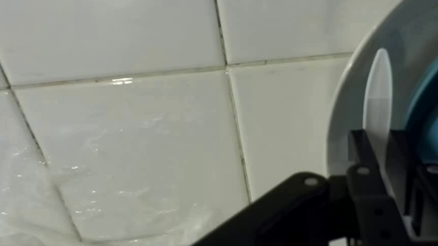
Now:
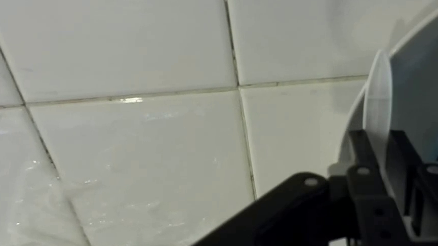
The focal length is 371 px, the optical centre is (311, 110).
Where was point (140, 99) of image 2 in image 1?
[127, 81]
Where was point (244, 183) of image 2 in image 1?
[235, 167]
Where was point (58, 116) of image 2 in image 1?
[44, 99]
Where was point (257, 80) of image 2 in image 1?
[245, 58]
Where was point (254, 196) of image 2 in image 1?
[246, 181]
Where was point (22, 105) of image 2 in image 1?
[7, 88]
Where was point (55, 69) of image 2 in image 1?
[41, 50]
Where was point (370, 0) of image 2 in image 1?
out of view
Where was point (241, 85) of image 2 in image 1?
[229, 64]
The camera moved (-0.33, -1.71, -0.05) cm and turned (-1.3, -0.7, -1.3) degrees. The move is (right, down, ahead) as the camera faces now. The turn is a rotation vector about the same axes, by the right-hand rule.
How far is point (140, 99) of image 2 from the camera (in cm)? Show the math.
Same point in image 1: (127, 81)
Lens distortion: small
Corrected for the turn = (127, 81) rotated by (1.3, 0.7, 1.3) degrees = (133, 69)
Parallax in y = 69 - 99 = -30 px
Pixels from centre = 69 - 110 = -41 px
Depth = (focal length * move down - pixels from centre * move ahead) / parallax = (371 * (-1.71) - (-41) * (-0.05)) / (-30) = (-634.41 - 2.05) / (-30) = -636.46 / (-30) = 21.2 cm
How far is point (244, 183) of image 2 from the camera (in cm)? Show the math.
Same point in image 1: (235, 167)
Lens distortion: small
Corrected for the turn = (235, 167) rotated by (1.3, 0.7, 1.3) degrees = (239, 157)
Parallax in y = 157 - 183 = -26 px
Pixels from centre = 157 - 110 = 47 px
Depth = (focal length * move down - pixels from centre * move ahead) / parallax = (371 * (-1.71) - 47 * (-0.05)) / (-26) = (-634.41 - (-2.35)) / (-26) = -632.06 / (-26) = 24.3 cm
